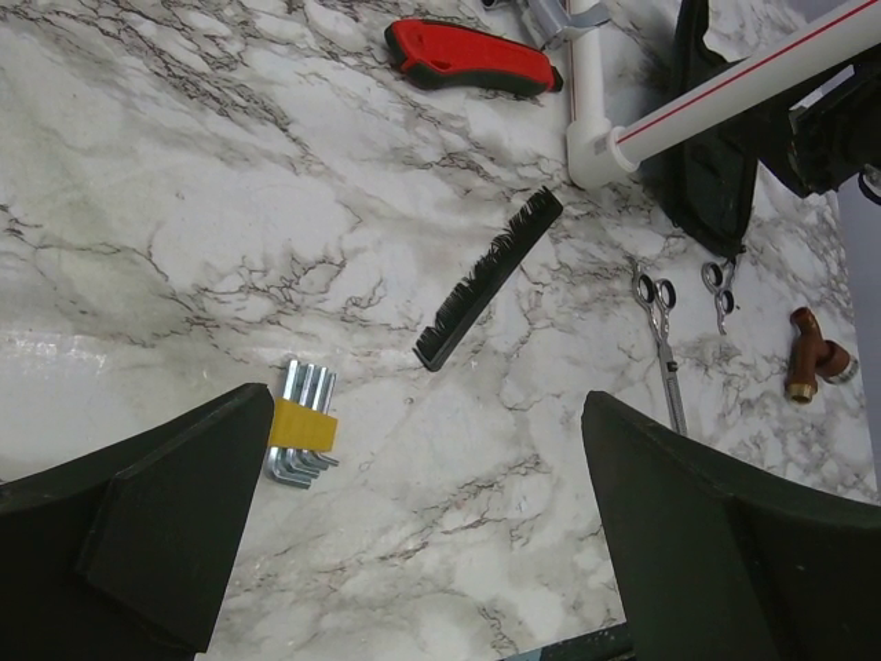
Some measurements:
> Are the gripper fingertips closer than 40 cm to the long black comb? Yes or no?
Yes
